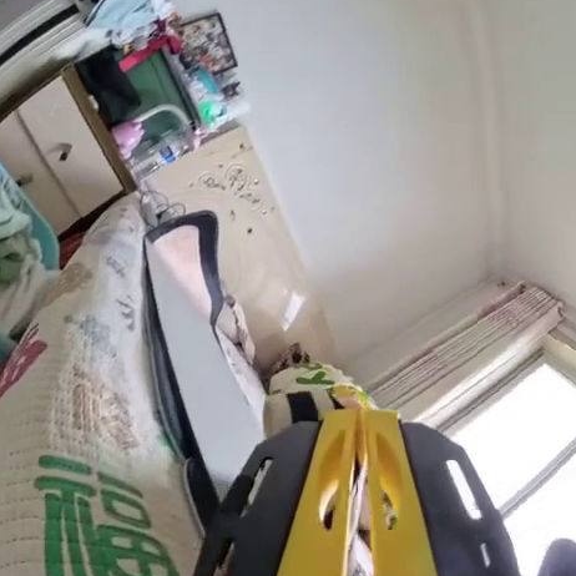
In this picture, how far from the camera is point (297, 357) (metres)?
2.282 metres
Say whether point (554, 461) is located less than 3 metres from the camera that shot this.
yes
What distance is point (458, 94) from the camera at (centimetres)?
220.4 centimetres
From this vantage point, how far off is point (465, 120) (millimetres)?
2301 millimetres
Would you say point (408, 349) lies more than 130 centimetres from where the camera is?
yes
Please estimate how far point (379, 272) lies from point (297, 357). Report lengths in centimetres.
90.3 centimetres
